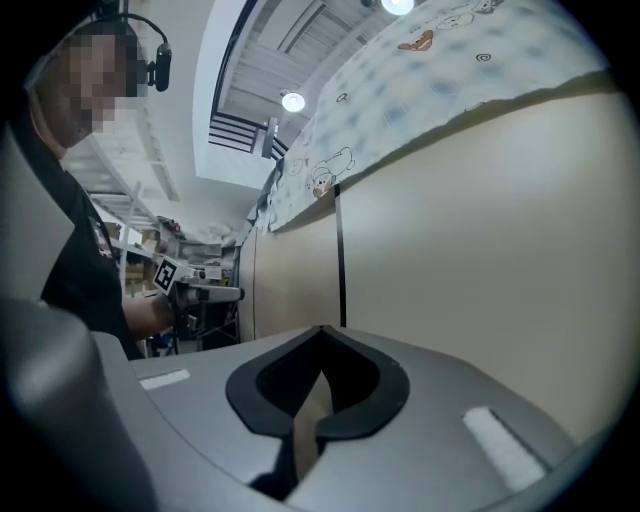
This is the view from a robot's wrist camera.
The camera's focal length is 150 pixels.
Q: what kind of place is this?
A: an indoor workshop or storage area
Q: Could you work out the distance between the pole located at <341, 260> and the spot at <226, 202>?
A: About 261.2 centimeters.
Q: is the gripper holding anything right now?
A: no, it doesn't look like it's holding anything.
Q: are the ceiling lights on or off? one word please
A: on
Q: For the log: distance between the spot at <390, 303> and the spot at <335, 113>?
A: Somewhere around 39.4 centimeters.
